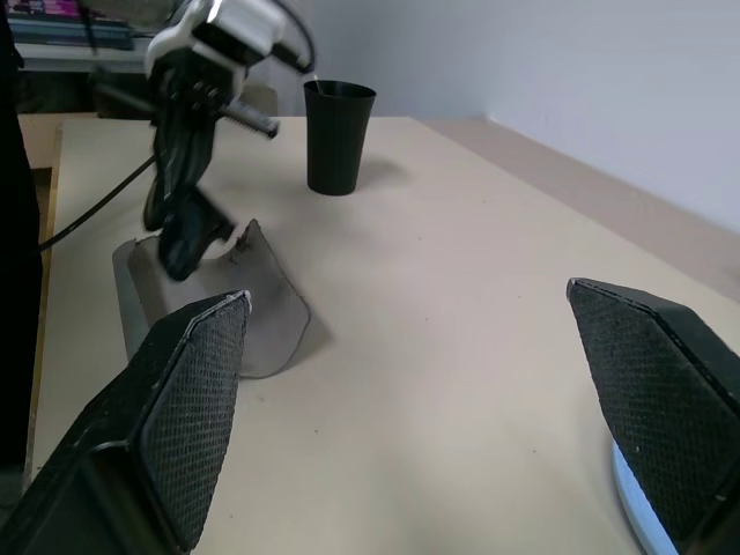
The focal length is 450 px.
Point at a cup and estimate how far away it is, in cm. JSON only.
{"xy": [338, 149], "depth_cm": 51.9}
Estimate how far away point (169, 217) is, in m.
0.288
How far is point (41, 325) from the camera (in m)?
0.320
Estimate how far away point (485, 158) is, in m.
0.749
